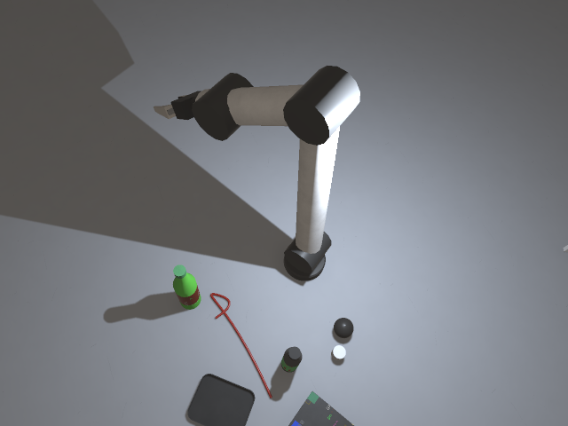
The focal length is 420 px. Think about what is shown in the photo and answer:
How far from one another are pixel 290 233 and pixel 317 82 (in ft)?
2.298

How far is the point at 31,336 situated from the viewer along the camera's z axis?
114.5cm

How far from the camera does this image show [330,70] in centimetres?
73.6

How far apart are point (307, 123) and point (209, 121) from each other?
0.236 m

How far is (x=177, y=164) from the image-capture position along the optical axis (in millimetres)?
1454

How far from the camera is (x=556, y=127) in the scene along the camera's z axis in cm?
167.7

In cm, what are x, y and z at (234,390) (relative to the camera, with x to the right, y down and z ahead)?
(-13.1, 46.9, 111.6)

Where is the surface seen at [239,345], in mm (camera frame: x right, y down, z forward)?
(-125, 370, 1175)

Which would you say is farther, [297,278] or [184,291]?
[297,278]

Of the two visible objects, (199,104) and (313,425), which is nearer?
(199,104)

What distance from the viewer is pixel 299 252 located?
1.164 meters

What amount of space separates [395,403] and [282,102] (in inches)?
33.82

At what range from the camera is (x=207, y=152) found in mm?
1489

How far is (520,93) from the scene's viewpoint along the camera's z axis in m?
1.756

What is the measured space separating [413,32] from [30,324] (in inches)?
73.02

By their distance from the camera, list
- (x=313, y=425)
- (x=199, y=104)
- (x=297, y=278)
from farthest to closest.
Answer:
(x=297, y=278) > (x=313, y=425) > (x=199, y=104)

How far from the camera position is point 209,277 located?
126.5 cm

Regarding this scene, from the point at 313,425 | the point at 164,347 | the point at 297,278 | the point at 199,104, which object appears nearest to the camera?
the point at 199,104

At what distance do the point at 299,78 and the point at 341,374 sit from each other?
1.132m

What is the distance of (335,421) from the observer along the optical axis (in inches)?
42.45

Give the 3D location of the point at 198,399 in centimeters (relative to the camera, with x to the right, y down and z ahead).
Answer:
(-22.3, 48.7, 109.8)

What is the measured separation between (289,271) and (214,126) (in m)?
0.556
